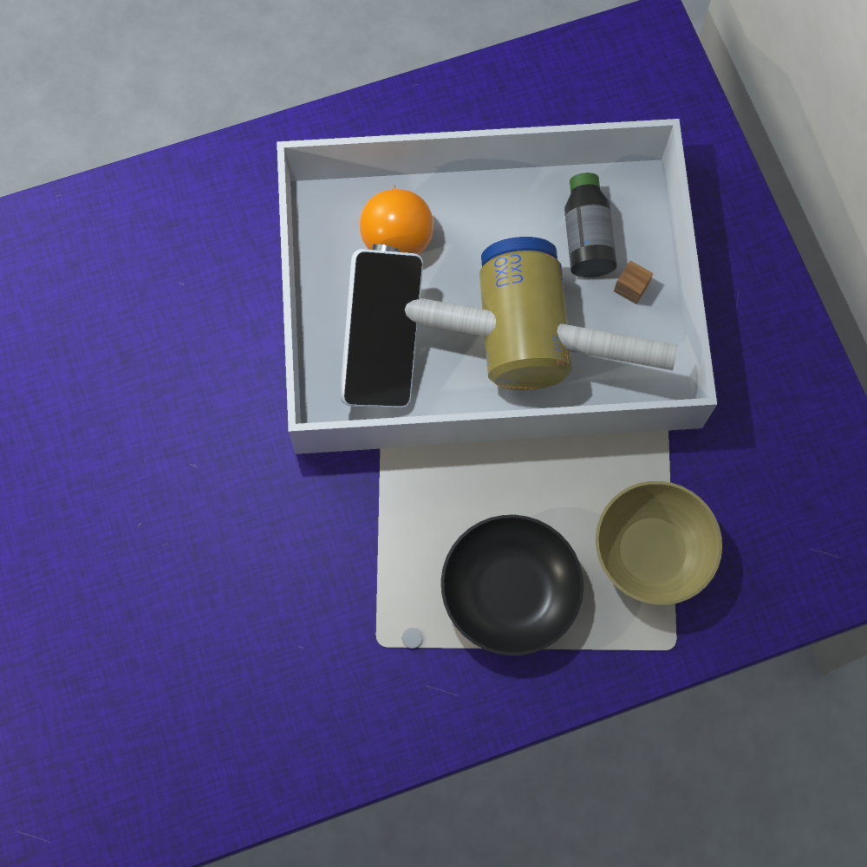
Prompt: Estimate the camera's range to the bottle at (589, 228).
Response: 4.6 feet.

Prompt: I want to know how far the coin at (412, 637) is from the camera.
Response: 4.4 feet.

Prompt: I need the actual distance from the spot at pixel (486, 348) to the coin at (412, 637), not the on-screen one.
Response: 0.9 feet.

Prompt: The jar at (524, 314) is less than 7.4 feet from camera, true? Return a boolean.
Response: True

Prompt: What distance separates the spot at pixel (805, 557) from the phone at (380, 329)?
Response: 1.5 feet.

